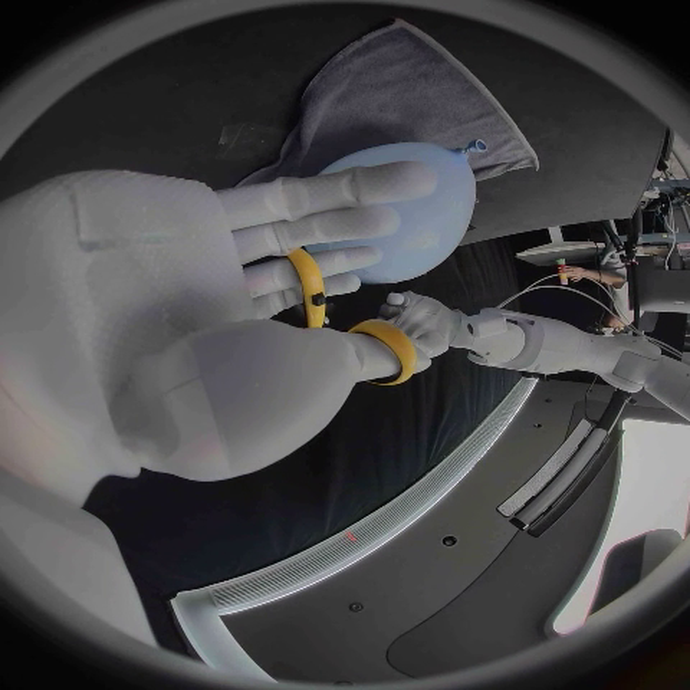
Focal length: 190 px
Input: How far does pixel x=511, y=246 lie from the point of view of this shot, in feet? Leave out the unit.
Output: 6.8
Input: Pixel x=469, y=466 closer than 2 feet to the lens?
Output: no
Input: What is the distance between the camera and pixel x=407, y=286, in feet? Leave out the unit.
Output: 3.6
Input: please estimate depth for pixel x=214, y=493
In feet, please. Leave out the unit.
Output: 2.1
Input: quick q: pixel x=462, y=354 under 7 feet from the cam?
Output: yes
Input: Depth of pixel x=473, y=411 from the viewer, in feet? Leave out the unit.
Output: 5.6
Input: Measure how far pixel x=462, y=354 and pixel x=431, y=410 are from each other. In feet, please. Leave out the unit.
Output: 1.6
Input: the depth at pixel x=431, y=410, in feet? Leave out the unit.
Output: 4.4
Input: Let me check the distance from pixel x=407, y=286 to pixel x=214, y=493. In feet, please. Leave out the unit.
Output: 4.5
